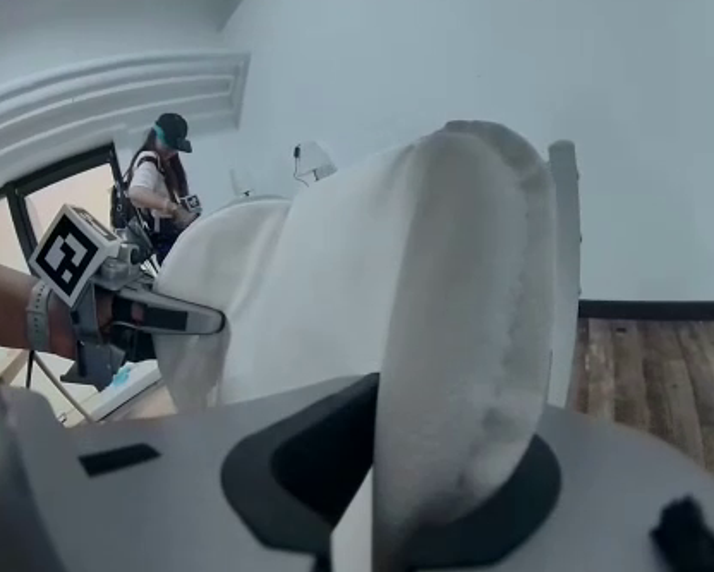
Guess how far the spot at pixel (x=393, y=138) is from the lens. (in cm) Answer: 119.2 cm.
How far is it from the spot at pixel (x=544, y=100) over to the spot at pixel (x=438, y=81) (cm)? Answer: 47.0 cm.
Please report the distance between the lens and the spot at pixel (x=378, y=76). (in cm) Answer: 105.2 cm.
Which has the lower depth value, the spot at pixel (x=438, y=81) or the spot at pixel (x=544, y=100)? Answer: The spot at pixel (x=544, y=100).
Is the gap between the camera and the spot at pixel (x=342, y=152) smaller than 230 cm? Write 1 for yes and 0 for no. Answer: 1
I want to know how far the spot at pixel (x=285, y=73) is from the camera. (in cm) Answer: 143.0 cm.
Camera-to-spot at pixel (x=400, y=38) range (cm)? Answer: 87.1 cm.
